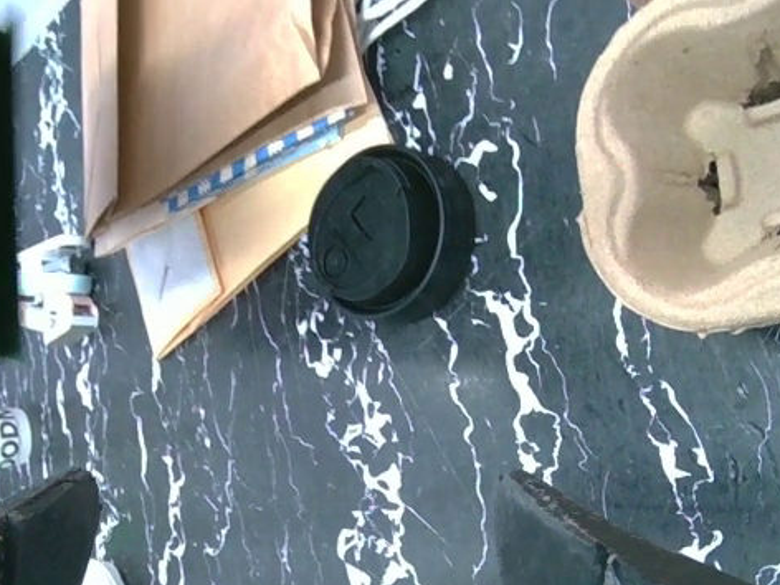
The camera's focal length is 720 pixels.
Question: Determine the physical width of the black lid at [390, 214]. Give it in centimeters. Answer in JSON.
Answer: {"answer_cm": 8.6}

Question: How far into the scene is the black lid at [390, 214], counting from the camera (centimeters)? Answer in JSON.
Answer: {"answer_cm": 34.2}

